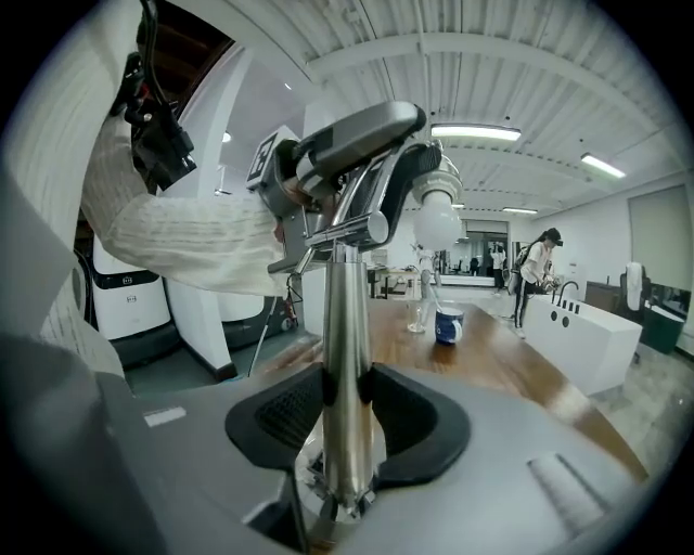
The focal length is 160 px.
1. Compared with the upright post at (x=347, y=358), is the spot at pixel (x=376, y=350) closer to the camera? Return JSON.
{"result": false}
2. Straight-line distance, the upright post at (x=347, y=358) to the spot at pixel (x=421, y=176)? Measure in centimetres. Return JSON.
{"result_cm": 15.3}
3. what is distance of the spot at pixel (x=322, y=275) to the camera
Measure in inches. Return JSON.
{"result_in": 55.1}
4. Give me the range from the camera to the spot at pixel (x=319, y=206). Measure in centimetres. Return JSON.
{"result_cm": 15.8}
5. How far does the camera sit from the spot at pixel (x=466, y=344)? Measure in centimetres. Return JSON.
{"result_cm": 39.2}
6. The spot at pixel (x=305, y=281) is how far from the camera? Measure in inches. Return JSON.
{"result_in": 57.2}
